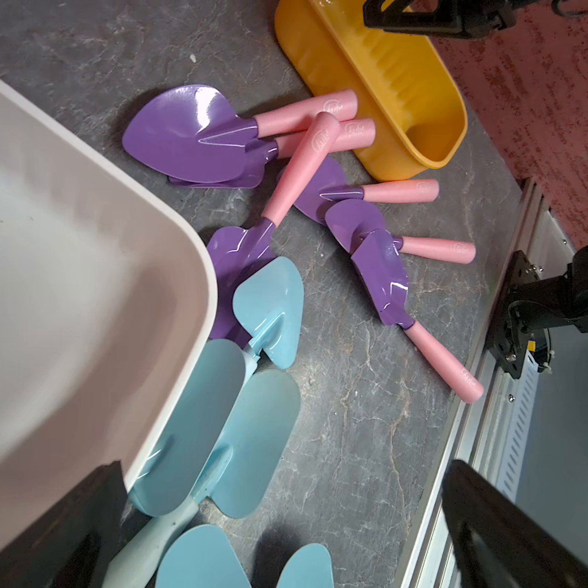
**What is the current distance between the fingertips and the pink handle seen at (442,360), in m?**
about 0.307 metres

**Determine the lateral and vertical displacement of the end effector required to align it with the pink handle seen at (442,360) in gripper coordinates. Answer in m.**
0.172 metres to the right / 0.131 metres down

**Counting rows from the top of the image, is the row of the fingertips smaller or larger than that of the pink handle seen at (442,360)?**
larger

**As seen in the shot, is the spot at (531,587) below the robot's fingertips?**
yes

